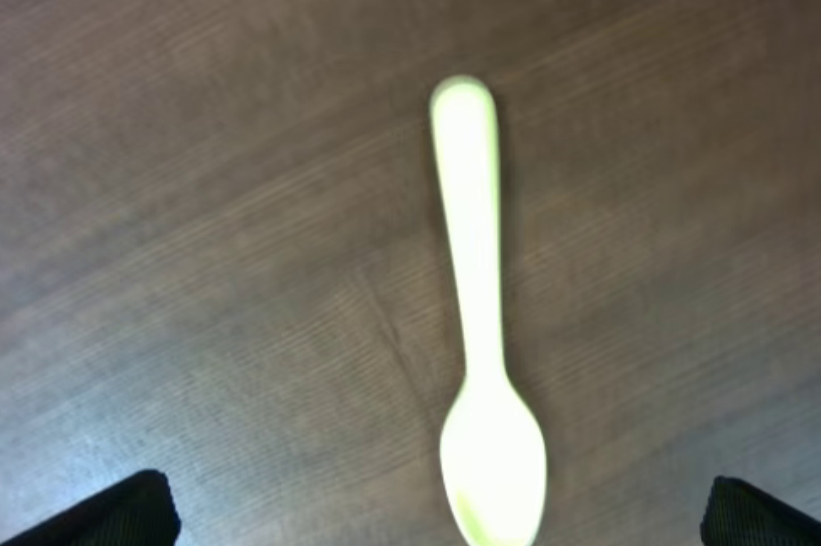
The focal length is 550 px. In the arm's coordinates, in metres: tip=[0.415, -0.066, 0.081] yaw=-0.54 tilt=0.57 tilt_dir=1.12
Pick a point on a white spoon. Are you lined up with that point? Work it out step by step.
White spoon: at (489, 438)
Where the gripper would land: (453, 443)
Gap right in the picture ≈ 0.012 m
Gap up in the picture ≈ 0.001 m
Picture right, in the arm's axes = (cos(yaw), sin(yaw)) = (cos(-0.54), sin(-0.54)) = (0.858, -0.514)
Picture up, in the arm's axes = (-sin(yaw), cos(yaw)) = (0.514, 0.858)
Move = gap right × picture right + gap up × picture up = 0.012 × (0.858, -0.514) + 0.001 × (0.514, 0.858) = (0.011, -0.005) m
Target = tip + move = (0.415, -0.066) + (0.011, -0.005) = (0.426, -0.071) m
Distance to move = √(0.011² + (-0.005)²) = 0.012 m
Lined up (within 0.02 m)? 0.012 < 0.02, so yes
